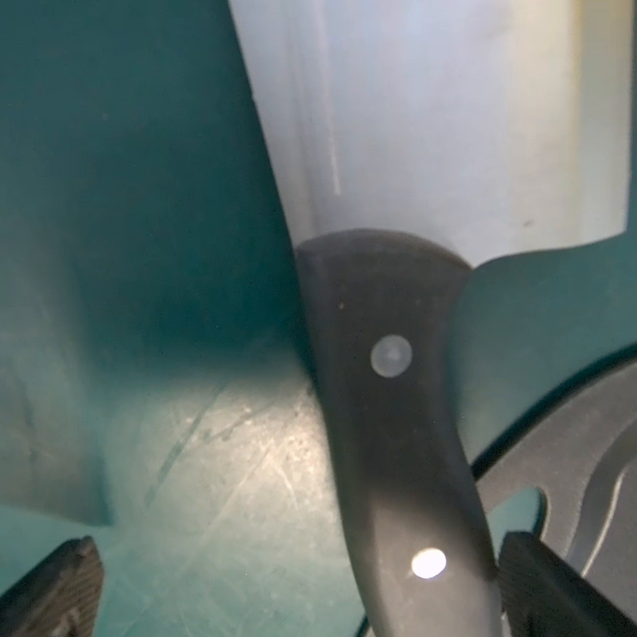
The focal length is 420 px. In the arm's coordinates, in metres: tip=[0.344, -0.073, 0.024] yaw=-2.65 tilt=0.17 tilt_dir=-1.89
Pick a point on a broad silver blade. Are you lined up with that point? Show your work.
Broad silver blade: pixel (435, 20)
Where the gripper would land: (296, 494)
Offset right in the picture ≈ 0.026 m
Offset up in the picture ≈ 0.097 m
Picture right, in the arm's axes = (cos(yaw), sin(yaw)) = (cos(-2.65), sin(-2.65)) = (-0.882, -0.472)
Picture up, in the arm's axes = (-sin(yaw), cos(yaw)) = (0.472, -0.882)
Move = offset right × picture right + offset up × picture up = 0.026 × (-0.882, -0.472) + 0.097 × (0.472, -0.882) = (0.023, -0.098) m
Goal = tip + move = (0.344, -0.073) + (0.023, -0.098) = (0.367, -0.171) m
Distance to move = √(0.023² + (-0.098)²) = 0.101 m
Lined up (within 0.02 m)? 0.101 ≥ 0.02, so no
